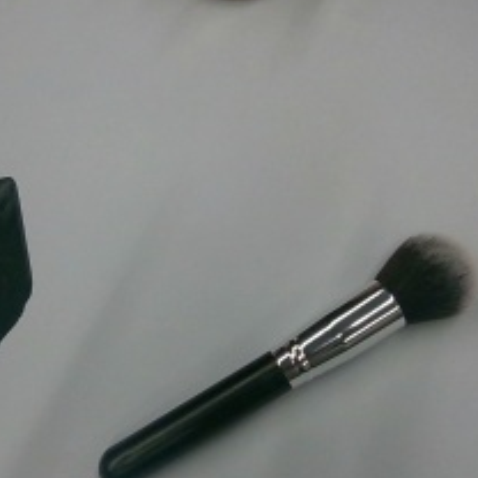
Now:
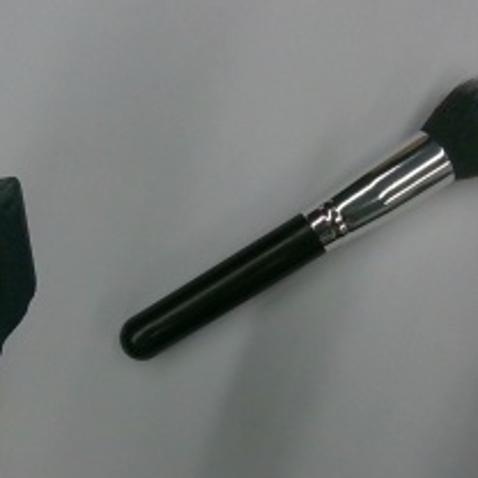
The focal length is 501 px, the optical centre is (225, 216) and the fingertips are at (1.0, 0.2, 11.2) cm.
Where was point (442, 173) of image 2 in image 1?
[393, 316]
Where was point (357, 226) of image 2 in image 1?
[319, 362]
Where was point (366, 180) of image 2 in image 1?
[326, 321]
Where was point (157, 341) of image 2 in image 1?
[132, 469]
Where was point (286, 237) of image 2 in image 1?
[252, 373]
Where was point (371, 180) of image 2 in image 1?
[330, 321]
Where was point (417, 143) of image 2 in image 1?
[369, 289]
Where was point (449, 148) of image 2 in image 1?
[397, 293]
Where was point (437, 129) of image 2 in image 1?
[387, 277]
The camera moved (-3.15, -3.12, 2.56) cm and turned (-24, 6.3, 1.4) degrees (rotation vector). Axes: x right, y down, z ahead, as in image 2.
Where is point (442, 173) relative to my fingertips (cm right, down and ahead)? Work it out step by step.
In image 1: (393, 316)
Lens distortion: small
Without the rotation = (393, 316) rotated by (24, -6.3, -1.4) degrees = (334, 100)
Disparity in x = 334 - 442 = -108 px
Pixels from centre = 334 - 225 = 109 px
Depth = (focal length × move right - pixels from centre × move ahead) / disparity = (501 × (-3.15) - 109 × 2.56) / (-108) = (-1578.15 - 279.04) / (-108) = -1857.19 / (-108) = 17.2 cm
Right of the camera = (x - centre x) × depth / focal length = (442 - 225) × 17.2 / 501 = 7.4 cm
Down from the camera = (y - centre y) × depth / focal length = (173 - 216) × 17.2 / 501 = -1.5 cm
Offset = (right, down, depth) - fingertips = (7.4, -1.5, 17.2) - (1.0, 0.2, 11.2) = (6.4, -1.7, 6.0) cm
Between the fingers? no
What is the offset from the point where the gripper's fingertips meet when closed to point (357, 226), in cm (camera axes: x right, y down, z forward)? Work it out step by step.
In image 1: (319, 362)
Lens distortion: small
Without the rotation = (319, 362) rotated by (24, -6.3, -1.4) degrees = (261, 146)
Disparity in x = 261 - 357 = -96 px
Pixels from centre = 261 - 225 = 36 px
Depth = (focal length × move right - pixels from centre × move ahead) / disparity = (501 × (-3.15) - 36 × 2.56) / (-96) = (-1578.15 - 92.16) / (-96) = -1670.31 / (-96) = 17.4 cm
Right of the camera = (x - centre x) × depth / focal length = (357 - 225) × 17.4 / 501 = 4.6 cm
Down from the camera = (y - centre y) × depth / focal length = (226 - 216) × 17.4 / 501 = 0.3 cm
Offset = (right, down, depth) - fingertips = (4.6, 0.3, 17.4) - (1.0, 0.2, 11.2) = (3.6, 0.1, 6.2) cm
Between the fingers? no
